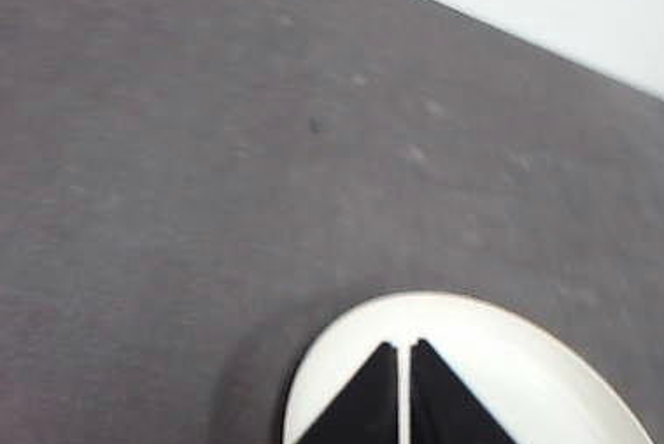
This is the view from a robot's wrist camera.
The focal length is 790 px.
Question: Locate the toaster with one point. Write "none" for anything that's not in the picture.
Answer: none

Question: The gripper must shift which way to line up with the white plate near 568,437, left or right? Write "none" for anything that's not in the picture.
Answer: right

